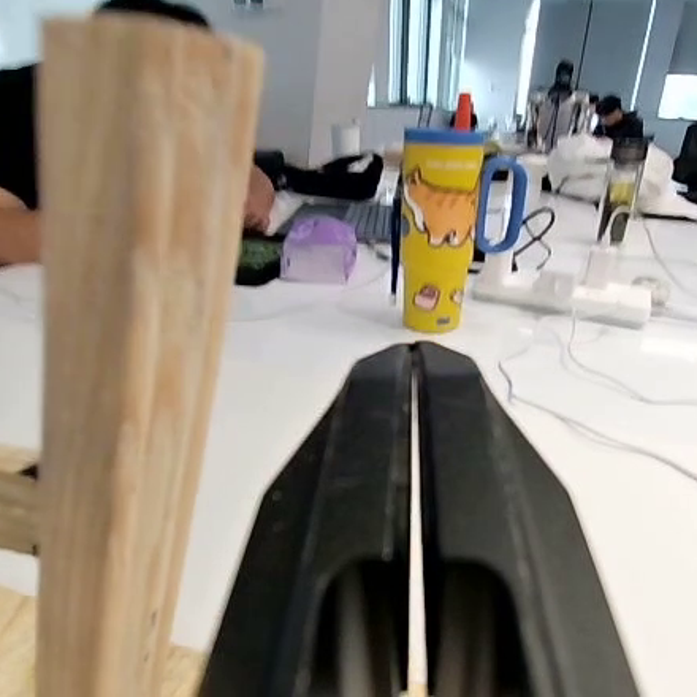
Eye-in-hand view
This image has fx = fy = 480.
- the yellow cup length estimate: 20.6 centimeters
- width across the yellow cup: 7.6 centimeters
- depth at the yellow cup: 49.6 centimeters
